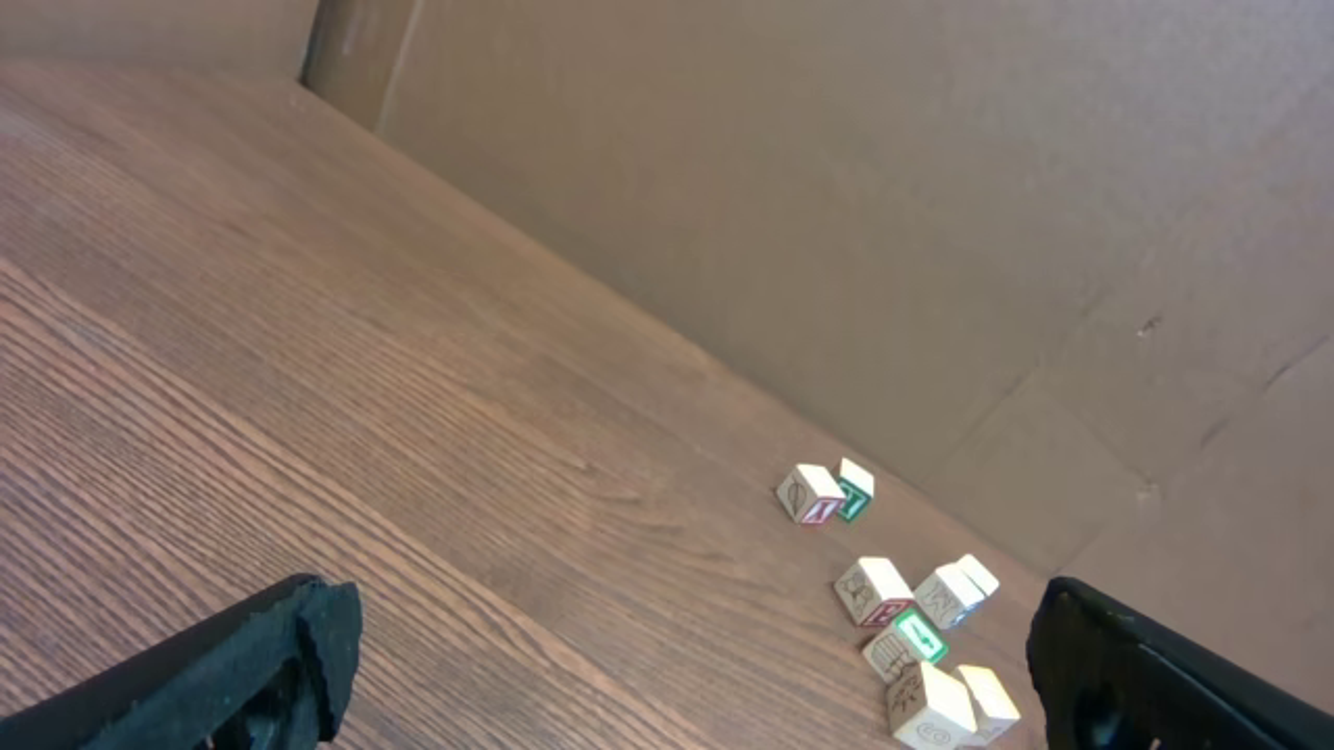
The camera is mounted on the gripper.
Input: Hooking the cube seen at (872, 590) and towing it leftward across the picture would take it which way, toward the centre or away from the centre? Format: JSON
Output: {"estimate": "toward the centre"}
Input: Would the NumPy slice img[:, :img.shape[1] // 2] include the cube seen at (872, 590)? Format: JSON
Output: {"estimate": "no"}
